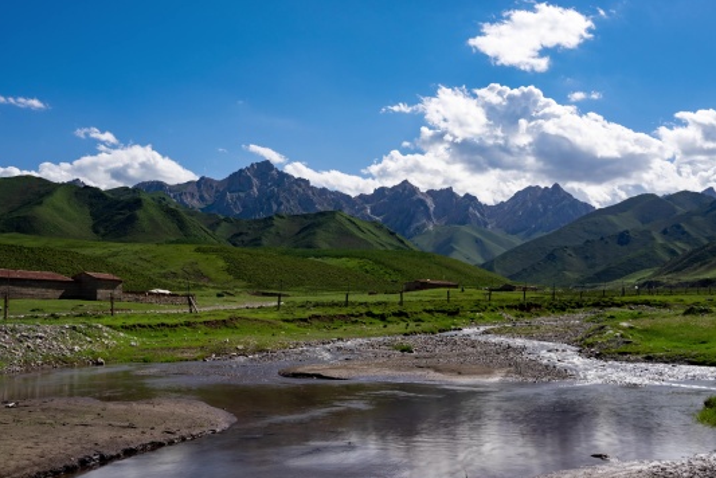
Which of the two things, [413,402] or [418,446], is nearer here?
[418,446]

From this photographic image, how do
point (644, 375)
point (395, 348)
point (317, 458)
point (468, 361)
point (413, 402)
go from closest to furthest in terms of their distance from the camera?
1. point (317, 458)
2. point (413, 402)
3. point (644, 375)
4. point (468, 361)
5. point (395, 348)

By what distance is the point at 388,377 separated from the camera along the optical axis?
43.4 metres

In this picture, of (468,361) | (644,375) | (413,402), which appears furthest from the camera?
(468,361)

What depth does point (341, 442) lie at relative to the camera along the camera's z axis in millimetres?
24756

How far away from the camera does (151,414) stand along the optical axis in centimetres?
2893

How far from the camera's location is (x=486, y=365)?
159 ft

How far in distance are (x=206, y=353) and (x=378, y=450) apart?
34.3 metres

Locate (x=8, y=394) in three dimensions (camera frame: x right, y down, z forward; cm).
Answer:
(-1945, 866, 3467)

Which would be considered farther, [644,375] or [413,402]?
[644,375]

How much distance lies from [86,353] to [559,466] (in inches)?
1622

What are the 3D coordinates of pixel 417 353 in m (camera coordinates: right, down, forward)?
(5.37, 10.48, 57.09)

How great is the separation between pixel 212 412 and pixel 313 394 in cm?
756

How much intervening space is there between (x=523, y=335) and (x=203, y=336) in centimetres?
3807

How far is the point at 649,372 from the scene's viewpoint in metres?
44.0

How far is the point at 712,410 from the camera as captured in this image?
29303 millimetres

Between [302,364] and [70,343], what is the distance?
19.3 metres

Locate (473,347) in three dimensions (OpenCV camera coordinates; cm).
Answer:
(1151, 1081, 6264)

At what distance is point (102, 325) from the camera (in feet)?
191

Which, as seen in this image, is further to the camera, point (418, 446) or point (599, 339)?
point (599, 339)

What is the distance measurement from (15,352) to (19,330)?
394 cm

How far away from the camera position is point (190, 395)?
35.2 meters

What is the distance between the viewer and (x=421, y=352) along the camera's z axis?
58631mm
